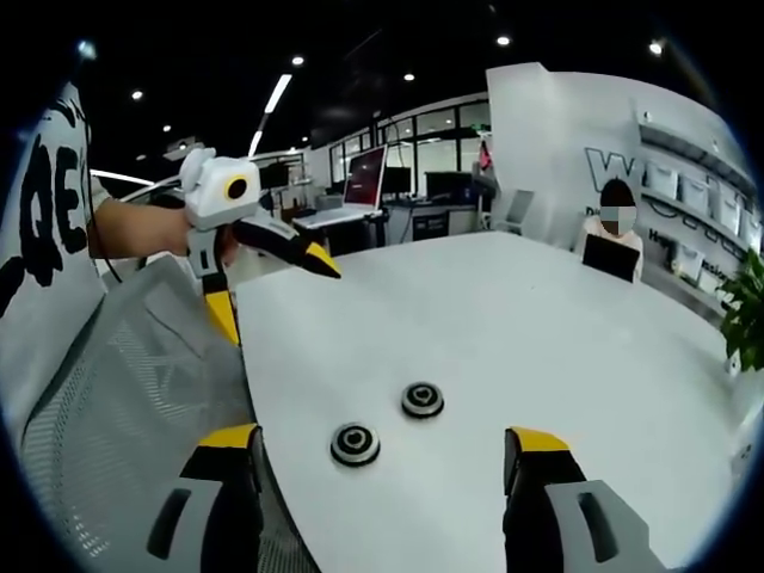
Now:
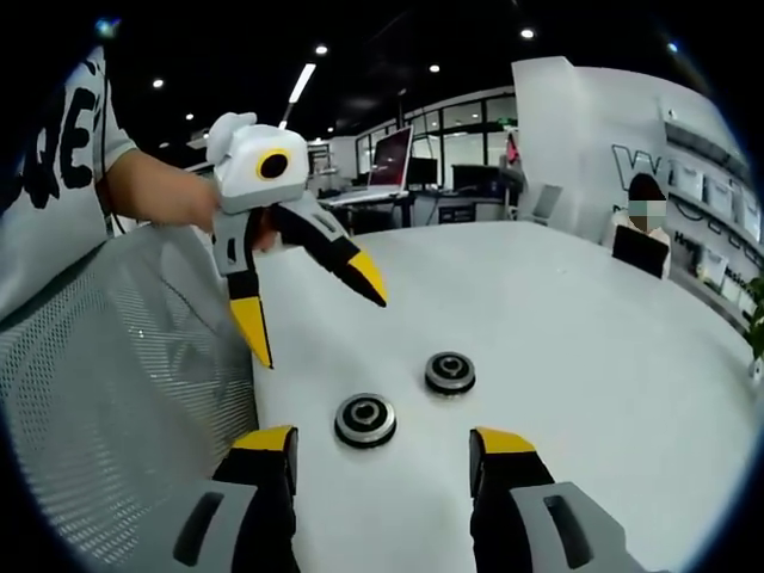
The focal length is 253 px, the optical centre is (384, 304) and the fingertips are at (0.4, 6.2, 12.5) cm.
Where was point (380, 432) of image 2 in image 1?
[368, 454]
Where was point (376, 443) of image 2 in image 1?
[365, 462]
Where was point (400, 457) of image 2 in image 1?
[385, 475]
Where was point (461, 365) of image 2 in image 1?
[431, 394]
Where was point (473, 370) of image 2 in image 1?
[441, 397]
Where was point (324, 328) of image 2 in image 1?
[309, 358]
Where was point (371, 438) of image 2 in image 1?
[361, 459]
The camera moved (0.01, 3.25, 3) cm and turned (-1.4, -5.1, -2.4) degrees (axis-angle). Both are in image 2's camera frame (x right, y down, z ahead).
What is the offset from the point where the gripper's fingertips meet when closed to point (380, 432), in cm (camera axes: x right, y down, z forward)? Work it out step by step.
Match in image 1: (368, 454)
Lens distortion: too large to triangulate
Estimated depth ≈ 15.2 cm
Right of the camera ≈ -0.2 cm
Down from the camera ≈ 8.5 cm
Offset = (right, down, depth) - fingertips = (-0.2, 8.5, 15.2) - (0.4, 6.2, 12.5) = (-0.6, 2.3, 2.7) cm
Is that point where the fingertips would close? no
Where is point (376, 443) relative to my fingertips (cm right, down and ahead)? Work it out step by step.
Match in image 1: (365, 462)
Lens distortion: too large to triangulate
Estimated depth ≈ 15.2 cm
Right of the camera ≈ -0.5 cm
Down from the camera ≈ 9.3 cm
Offset = (right, down, depth) - fingertips = (-0.5, 9.3, 15.2) - (0.4, 6.2, 12.5) = (-0.9, 3.1, 2.7) cm
Is that point where the fingertips would close? no
